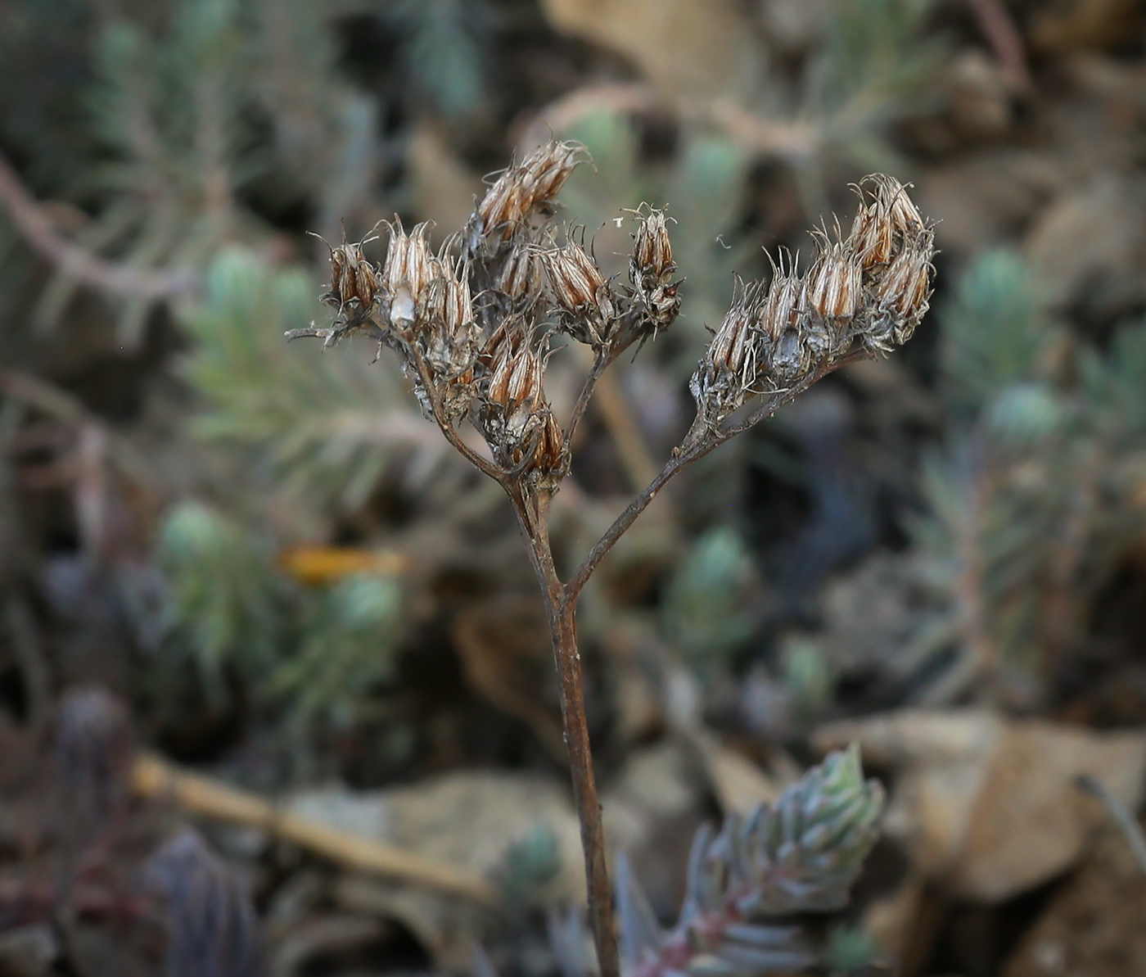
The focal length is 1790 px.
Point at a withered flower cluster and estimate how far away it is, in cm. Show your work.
Pixel: (503, 311)
Endpoints: (294, 335), (675, 266)
Size in the image = √((675 − 294)² + (335 − 266)²) = 387 px
Actual size ≈ 2.1 cm
Depth = focal length × actual size ÷ size in the image = 1790 × 2.1 ÷ 387 = 9.7 cm
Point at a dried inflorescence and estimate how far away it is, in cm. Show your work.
Pixel: (824, 304)
Endpoints: (698, 404), (925, 223)
Size in the image = √((925 − 698)² + (404 − 223)²) = 290 px
Actual size ≈ 1.6 cm
Depth = focal length × actual size ÷ size in the image = 1790 × 1.6 ÷ 290 = 9.9 cm
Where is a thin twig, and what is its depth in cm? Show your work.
Pixel: (300, 829)
Endpoints: (132, 771), (496, 898)
Size in the image = √((496 − 132)² + (898 − 771)²) = 386 px
Actual size ≈ 3.1 cm
Depth = focal length × actual size ÷ size in the image = 1790 × 3.1 ÷ 386 = 14.4 cm
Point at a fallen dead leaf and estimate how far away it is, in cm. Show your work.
Pixel: (450, 839)
Endpoints: (290, 812), (579, 837)
Size in the image = √((579 − 290)² + (837 − 812)²) = 290 px
Actual size ≈ 2.4 cm
Depth = focal length × actual size ÷ size in the image = 1790 × 2.4 ÷ 290 = 14.8 cm
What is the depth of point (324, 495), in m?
0.160
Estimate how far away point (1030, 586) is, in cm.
15.4
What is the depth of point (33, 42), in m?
0.184
